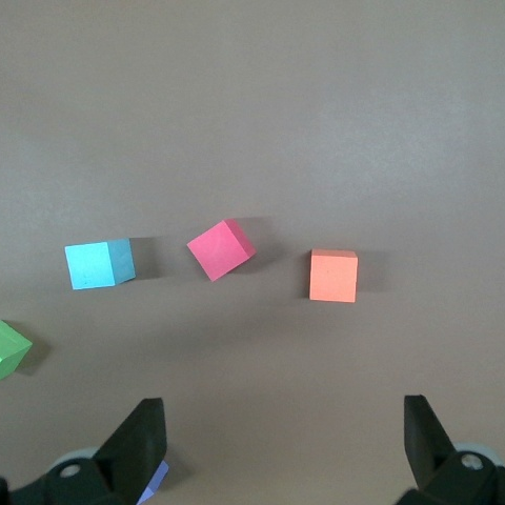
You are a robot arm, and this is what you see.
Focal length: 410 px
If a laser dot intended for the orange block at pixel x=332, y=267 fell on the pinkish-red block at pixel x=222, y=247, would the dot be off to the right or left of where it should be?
left
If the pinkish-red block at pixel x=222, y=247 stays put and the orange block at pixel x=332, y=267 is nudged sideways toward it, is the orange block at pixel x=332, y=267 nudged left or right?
left
